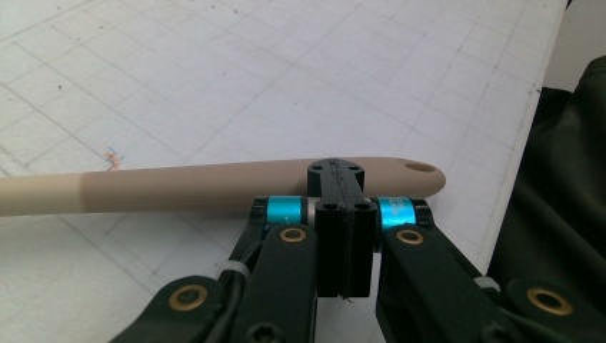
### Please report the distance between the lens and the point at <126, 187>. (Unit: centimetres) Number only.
11

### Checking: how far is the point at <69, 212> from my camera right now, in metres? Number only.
0.11

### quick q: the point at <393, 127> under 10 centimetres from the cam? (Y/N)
N

